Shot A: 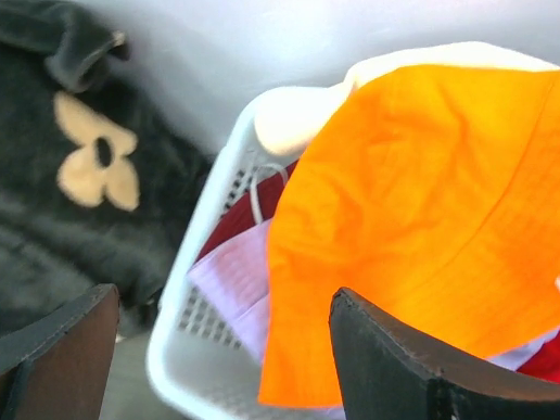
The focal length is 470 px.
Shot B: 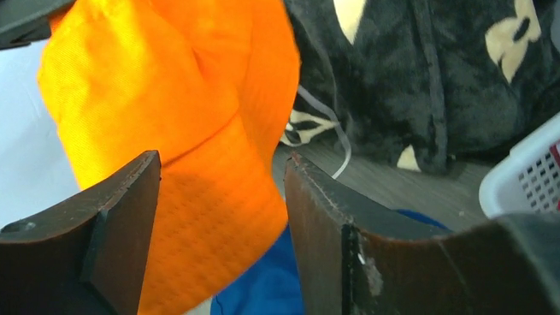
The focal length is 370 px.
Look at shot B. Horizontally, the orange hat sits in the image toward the left.
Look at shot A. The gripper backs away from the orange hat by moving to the left.
